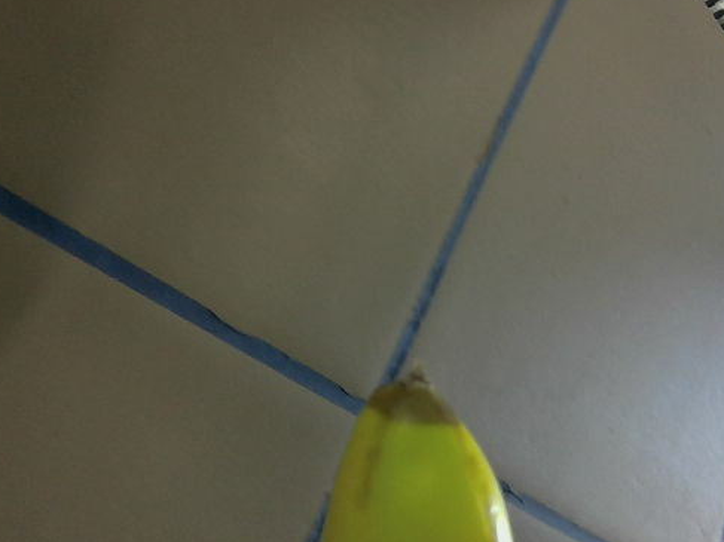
The spot at [686, 85] appears at a camera distance of 53.1 centimeters.
In camera coordinates, the spot at [362, 489] has a depth of 12.4 centimeters.
Measured in 3D, the distance from the spot at [312, 253] to the spot at [454, 242] is 9.7 centimeters.
The distance from the camera to the spot at [454, 242] is 41.6 centimeters.
